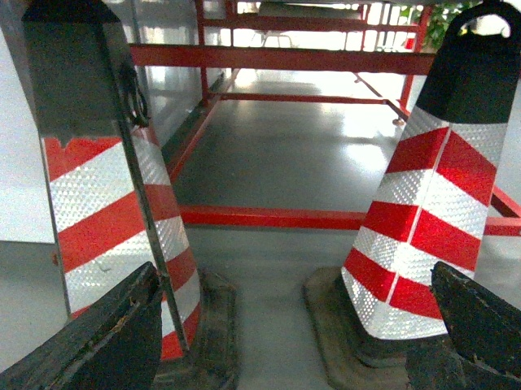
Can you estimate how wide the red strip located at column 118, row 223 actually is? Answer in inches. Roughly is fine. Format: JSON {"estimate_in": 2}
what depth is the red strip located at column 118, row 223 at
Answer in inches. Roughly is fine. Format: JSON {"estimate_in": 18}
